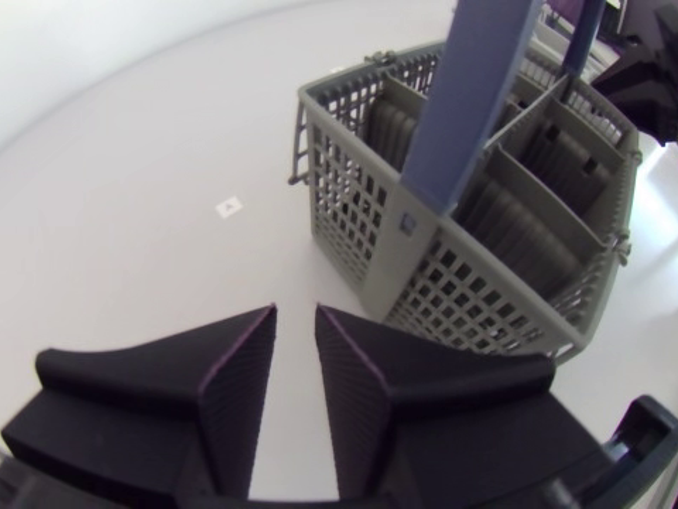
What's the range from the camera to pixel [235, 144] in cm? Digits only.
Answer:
27.2
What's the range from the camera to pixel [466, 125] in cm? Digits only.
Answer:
7.6
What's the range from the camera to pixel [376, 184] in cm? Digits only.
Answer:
12.5
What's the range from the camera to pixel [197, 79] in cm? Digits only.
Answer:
33.3
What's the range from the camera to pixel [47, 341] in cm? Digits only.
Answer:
16.5
